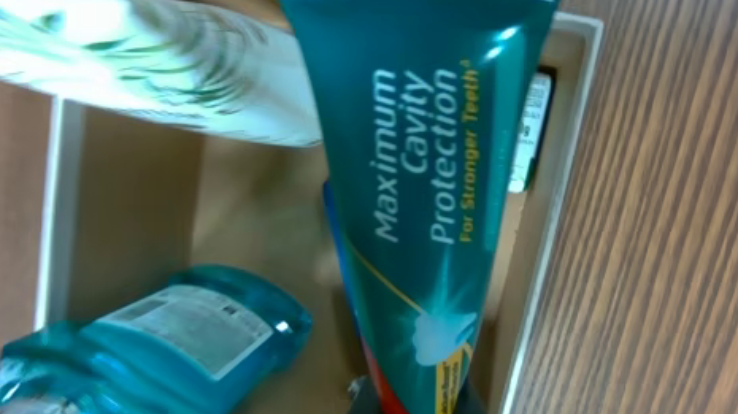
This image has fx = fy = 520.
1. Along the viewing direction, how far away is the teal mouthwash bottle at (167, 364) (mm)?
About 197 mm.
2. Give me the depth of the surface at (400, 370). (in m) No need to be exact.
Close to 0.07 m.
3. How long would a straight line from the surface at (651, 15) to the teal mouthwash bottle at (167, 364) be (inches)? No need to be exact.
Approximately 10 in.
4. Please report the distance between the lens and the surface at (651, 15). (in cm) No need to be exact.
Estimated at 24 cm.
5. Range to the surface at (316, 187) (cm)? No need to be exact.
29 cm, roughly.
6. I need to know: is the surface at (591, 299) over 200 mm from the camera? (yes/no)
yes
